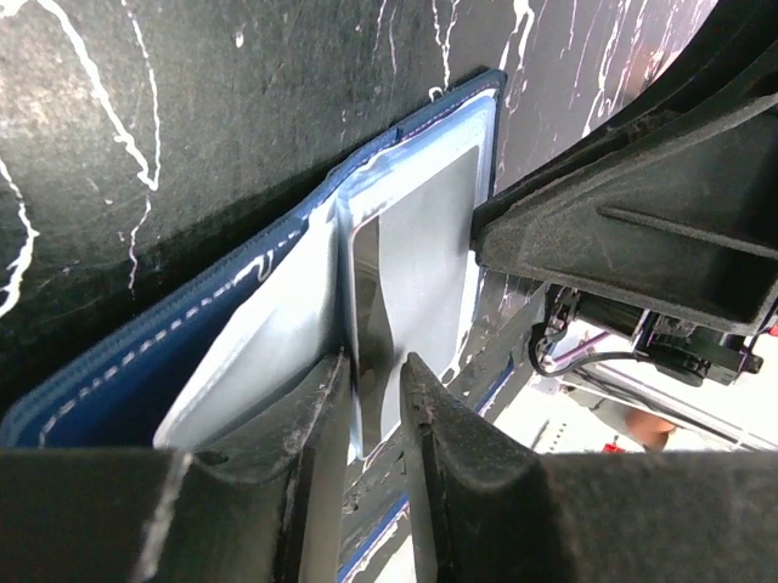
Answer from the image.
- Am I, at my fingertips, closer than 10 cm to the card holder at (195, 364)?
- yes
